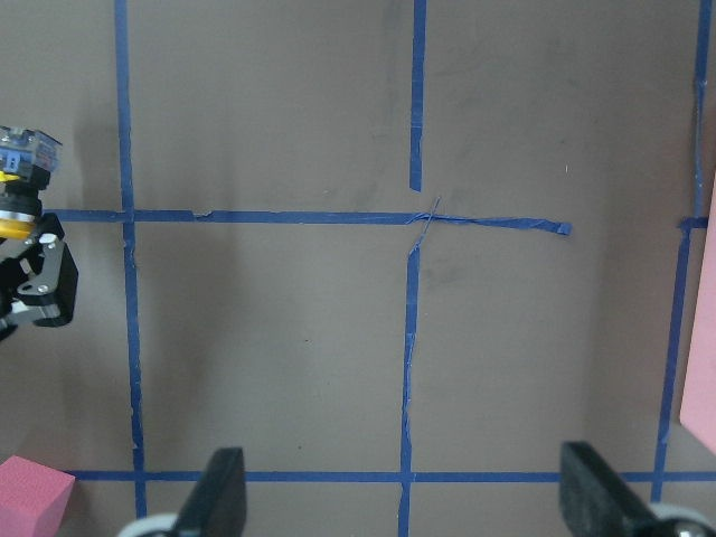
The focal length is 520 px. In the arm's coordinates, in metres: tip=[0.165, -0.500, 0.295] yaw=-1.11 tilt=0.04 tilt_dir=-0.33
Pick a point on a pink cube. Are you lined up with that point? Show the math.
Pink cube: at (36, 491)
Spot straight below the gripper: (368, 309)
Gap right in the picture: about -0.285 m
Gap up in the picture: about -0.145 m
Picture right, in the arm's axes = (cos(yaw), sin(yaw)) = (cos(-1.11), sin(-1.11)) = (0.445, -0.896)
Picture up, in the arm's axes = (-sin(yaw), cos(yaw)) = (0.896, 0.445)
Move = gap right * picture right + gap up * picture up = -0.285 * (0.445, -0.896) + (-0.145) * (0.896, 0.445) = (-0.257, 0.191) m
Target = tip + move = (0.165, -0.500) + (-0.257, 0.191) = (-0.092, -0.309) m
Distance to move = sqrt((-0.257)^2 + 0.191^2) = 0.320 m
Lined up (within 0.02 m)? 0.320 >= 0.02, so no
